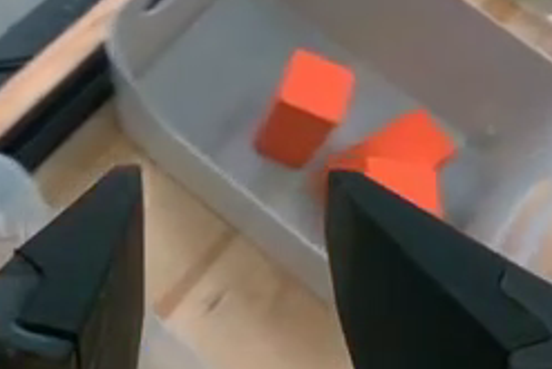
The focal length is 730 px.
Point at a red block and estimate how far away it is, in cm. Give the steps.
Location: (316, 83)
Opposite edges: (274, 98), (336, 125)
Size in pixels = √((336 - 274)² + (125 - 98)²) = 68 px
Physical size ≈ 3.0 cm
Distance = focal length · physical size / size in pixels = 730 · 3.0 / 68 = 32.2 cm
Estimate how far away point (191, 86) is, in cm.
38.6
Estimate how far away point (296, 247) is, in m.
0.318
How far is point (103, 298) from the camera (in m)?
0.073
